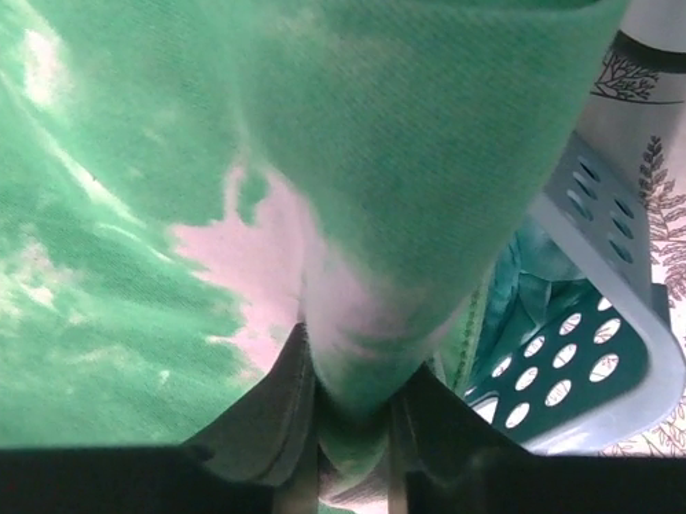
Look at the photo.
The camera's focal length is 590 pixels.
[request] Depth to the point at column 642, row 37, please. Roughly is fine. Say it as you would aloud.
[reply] fourteen centimetres
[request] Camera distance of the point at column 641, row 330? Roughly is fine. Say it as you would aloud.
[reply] twelve centimetres
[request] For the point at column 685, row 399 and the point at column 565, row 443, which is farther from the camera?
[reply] the point at column 685, row 399
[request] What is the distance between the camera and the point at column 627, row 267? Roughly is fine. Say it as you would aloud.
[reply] thirteen centimetres
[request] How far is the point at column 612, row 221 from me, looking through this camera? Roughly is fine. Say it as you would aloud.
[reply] fifteen centimetres
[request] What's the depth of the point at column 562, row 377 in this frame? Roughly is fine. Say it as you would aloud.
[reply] fifteen centimetres
